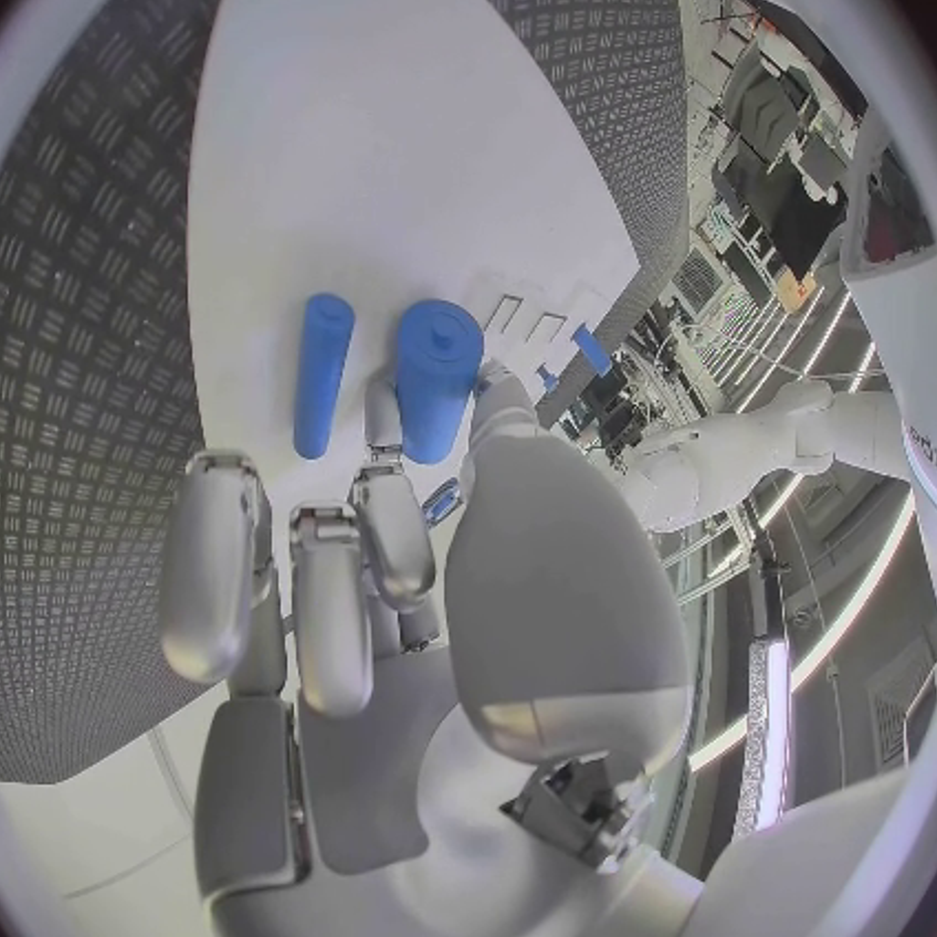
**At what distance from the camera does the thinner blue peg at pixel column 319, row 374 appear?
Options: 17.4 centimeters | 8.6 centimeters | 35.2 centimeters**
8.6 centimeters

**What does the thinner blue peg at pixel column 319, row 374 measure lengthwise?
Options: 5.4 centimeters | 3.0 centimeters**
5.4 centimeters

